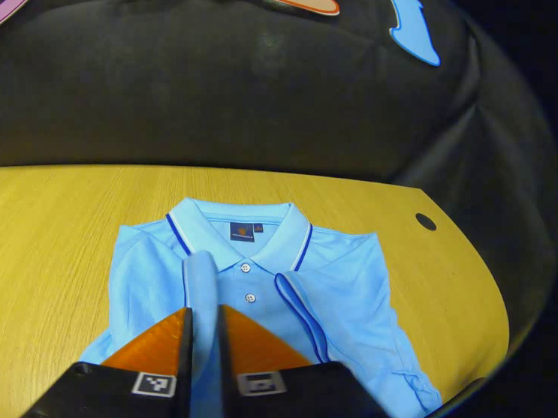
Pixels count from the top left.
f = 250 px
(1) Now determine: point (339, 231) or point (147, 362), which is farther from the camera? Answer in JSON.
Solution: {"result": "point (339, 231)"}
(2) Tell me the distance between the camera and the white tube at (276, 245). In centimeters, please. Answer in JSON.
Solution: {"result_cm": null}
(3) From where the camera stands, is point (132, 377) or the wooden table at (11, 277) closer? Answer in JSON.
Solution: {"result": "point (132, 377)"}
(4) how far is point (312, 320) from point (28, 111) in real life
In centimeters, please. Answer in JSON.
Solution: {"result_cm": 47.7}
(5) Which lies at the greater depth: point (346, 103) or the light blue polo shirt at (357, 291)? Answer in JSON.
Solution: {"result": "point (346, 103)"}
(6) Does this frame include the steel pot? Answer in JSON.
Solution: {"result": false}
